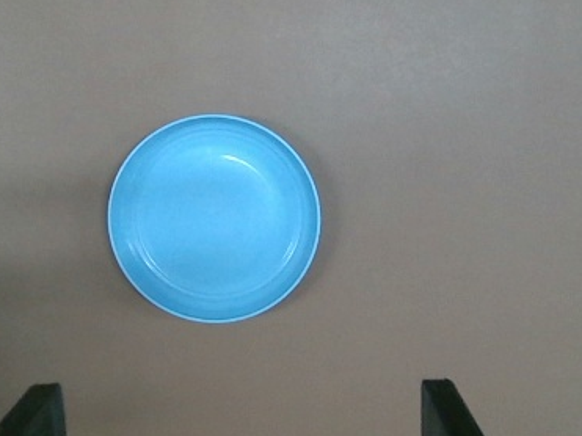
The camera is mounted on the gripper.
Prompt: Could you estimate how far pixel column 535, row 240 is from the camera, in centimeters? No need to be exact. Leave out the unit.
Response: 60

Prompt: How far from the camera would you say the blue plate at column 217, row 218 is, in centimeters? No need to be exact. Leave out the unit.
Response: 59

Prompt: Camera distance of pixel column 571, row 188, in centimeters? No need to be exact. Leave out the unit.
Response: 59

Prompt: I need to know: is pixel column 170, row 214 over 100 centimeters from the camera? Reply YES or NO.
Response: NO

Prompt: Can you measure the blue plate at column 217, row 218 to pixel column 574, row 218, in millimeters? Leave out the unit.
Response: 350

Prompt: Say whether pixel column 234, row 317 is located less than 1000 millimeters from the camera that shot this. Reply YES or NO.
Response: YES

